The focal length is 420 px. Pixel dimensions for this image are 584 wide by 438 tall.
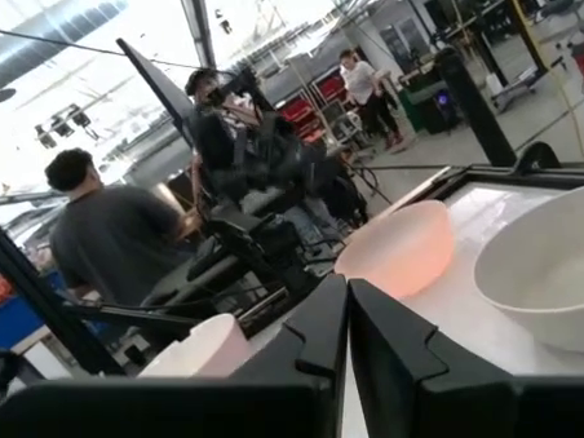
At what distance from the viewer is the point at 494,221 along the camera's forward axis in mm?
591

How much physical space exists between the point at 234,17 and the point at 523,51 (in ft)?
9.331

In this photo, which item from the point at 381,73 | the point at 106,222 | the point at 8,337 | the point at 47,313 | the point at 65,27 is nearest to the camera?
the point at 47,313

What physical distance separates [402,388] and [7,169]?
14.197ft

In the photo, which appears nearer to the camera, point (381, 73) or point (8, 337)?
point (8, 337)

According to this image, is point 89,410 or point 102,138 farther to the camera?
point 102,138

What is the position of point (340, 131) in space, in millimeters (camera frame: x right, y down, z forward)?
(515, -928, 4411)

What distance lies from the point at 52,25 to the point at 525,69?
4072 mm

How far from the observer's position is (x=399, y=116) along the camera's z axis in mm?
4416

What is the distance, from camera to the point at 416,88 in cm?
421.3

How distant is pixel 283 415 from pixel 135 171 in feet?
13.639

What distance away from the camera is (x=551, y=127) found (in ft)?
9.234

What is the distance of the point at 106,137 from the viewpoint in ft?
12.589

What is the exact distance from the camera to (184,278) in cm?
135.2

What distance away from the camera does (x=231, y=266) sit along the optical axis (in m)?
1.188

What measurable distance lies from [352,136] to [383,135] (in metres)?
0.339

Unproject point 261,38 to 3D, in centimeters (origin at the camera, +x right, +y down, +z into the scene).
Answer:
(-30.5, -183.3, 424.1)

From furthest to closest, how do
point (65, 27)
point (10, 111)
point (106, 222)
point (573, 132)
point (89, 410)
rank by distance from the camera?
point (10, 111)
point (65, 27)
point (573, 132)
point (106, 222)
point (89, 410)

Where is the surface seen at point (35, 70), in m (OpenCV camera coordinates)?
(-2.100, -1.218, 3.467)

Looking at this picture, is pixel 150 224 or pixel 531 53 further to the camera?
pixel 531 53

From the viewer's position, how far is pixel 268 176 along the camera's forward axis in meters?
0.587

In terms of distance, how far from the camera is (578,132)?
2.499 m

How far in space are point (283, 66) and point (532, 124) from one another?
2.427m
